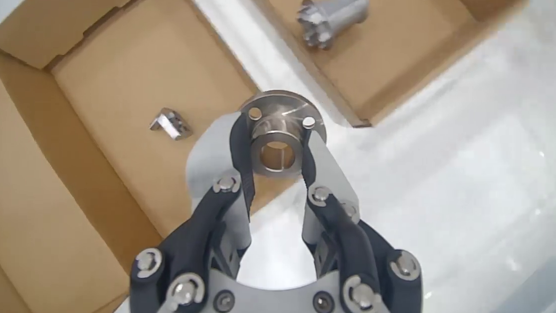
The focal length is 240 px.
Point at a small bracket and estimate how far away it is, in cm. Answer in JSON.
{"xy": [170, 124], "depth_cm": 26.4}
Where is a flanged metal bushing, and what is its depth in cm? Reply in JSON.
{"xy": [278, 111], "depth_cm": 14.0}
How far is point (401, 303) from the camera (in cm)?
6.3
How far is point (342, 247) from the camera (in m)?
0.074
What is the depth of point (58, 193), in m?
0.233
